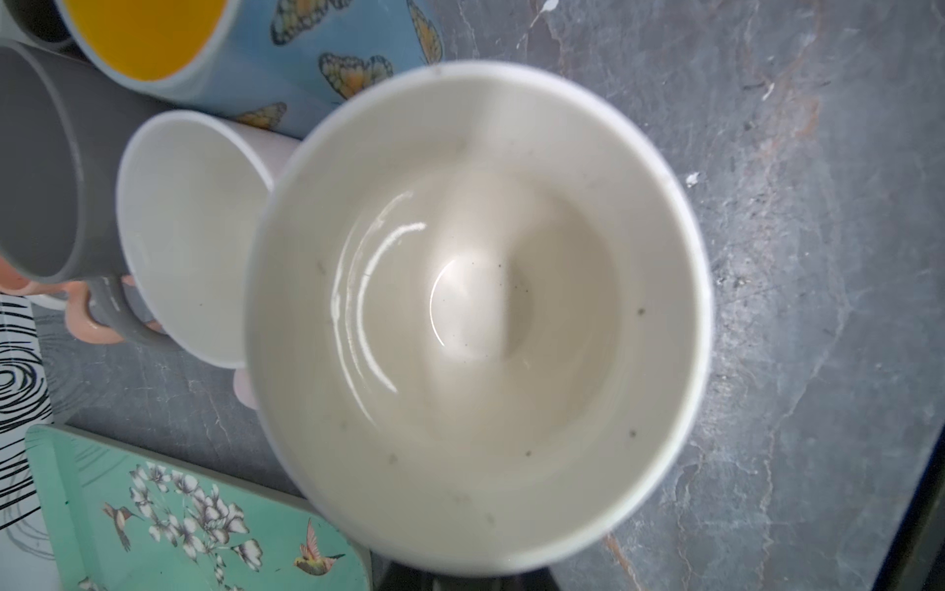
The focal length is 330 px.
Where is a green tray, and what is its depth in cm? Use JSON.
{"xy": [119, 497], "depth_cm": 36.1}
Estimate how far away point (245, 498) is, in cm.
29.4
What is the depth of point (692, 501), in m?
0.18
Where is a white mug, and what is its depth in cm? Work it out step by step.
Position in the image: (202, 165)
Opposite edges: (166, 331), (217, 119)
Size in pixels = √((217 − 166)² + (331 − 119)²) = 218 px
Real size ≈ 8.0 cm
Distance = focal length × real size / size in pixels = 330 × 8.0 / 218 = 12.1 cm
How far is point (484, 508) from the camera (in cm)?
7.7
